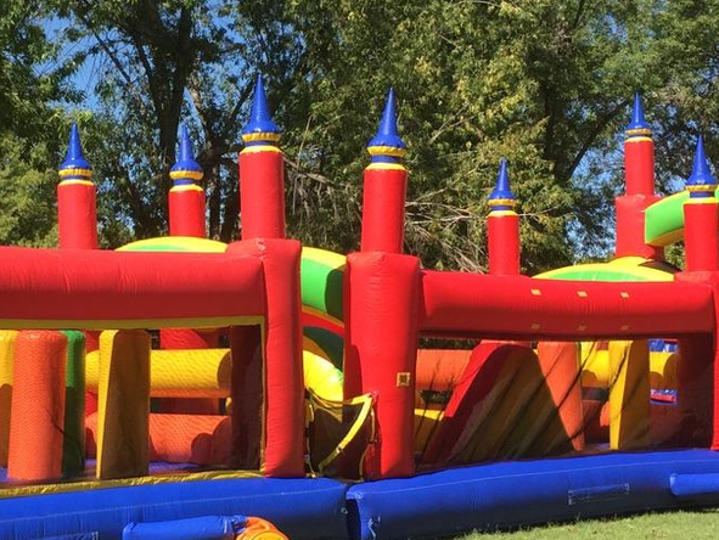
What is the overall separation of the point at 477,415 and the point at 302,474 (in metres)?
2.49

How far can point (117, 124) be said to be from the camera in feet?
70.8

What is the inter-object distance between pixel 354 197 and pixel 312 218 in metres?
0.87

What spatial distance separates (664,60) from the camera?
92.7 ft

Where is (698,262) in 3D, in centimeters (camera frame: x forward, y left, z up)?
(1260, -313, 7)

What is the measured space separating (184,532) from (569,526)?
3833 mm

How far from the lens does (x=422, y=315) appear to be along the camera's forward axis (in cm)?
991

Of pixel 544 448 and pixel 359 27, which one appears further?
pixel 359 27

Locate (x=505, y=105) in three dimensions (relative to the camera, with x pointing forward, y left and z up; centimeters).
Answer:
(2140, -232, 266)

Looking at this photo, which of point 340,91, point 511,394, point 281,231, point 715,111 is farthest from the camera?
point 715,111

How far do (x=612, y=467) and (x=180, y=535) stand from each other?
14.7ft

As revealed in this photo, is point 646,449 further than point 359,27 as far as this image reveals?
No

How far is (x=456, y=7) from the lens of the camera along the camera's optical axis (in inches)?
893

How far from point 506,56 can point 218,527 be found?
1549 cm

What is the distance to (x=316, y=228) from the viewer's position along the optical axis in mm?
21923

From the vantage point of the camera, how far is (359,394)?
32.3 ft

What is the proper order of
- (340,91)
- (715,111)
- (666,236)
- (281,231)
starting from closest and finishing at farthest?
1. (281,231)
2. (666,236)
3. (340,91)
4. (715,111)

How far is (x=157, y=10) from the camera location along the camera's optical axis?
68.6ft

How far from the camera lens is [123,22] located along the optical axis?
20.7m

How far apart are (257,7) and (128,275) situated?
1443 centimetres

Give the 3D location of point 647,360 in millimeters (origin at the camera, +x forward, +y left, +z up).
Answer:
(12411, -2626, -835)

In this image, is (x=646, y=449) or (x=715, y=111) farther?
(x=715, y=111)

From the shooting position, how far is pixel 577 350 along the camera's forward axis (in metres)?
11.9
